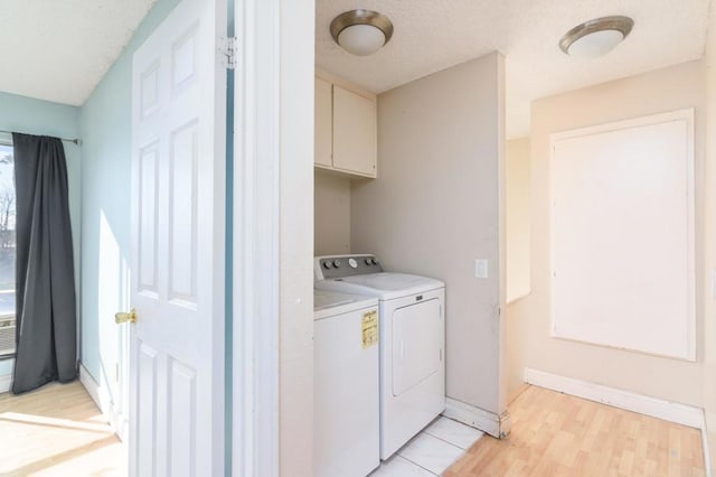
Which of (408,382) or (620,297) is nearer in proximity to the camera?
(408,382)

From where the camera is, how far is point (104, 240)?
7.62 ft

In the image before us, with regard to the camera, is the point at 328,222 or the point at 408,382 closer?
the point at 408,382

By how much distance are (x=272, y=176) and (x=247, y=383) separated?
58 centimetres

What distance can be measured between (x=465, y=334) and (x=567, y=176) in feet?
4.95

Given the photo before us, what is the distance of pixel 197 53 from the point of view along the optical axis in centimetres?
108

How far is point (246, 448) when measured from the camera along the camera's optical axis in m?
0.94

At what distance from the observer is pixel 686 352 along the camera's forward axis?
2189 mm

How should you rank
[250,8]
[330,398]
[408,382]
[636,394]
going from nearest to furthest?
[250,8] → [330,398] → [408,382] → [636,394]

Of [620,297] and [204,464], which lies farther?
[620,297]

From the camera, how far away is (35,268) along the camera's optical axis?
8.82 feet

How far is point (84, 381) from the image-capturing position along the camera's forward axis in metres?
2.74

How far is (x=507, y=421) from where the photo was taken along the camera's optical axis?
2.10m

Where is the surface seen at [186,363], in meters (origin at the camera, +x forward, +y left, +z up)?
(1.10, 0.56, -0.41)

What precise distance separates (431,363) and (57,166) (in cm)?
335

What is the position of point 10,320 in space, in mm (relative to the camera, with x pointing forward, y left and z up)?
(2736, 2814, -666)

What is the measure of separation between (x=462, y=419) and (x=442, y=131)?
1.93 m

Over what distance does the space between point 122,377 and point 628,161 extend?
360cm

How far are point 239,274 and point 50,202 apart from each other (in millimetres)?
2885

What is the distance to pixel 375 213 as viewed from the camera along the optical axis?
2.75 meters

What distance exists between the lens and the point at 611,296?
2465 mm

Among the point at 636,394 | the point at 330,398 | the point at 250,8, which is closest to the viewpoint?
the point at 250,8

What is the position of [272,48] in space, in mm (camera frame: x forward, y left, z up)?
(960, 243, 539)
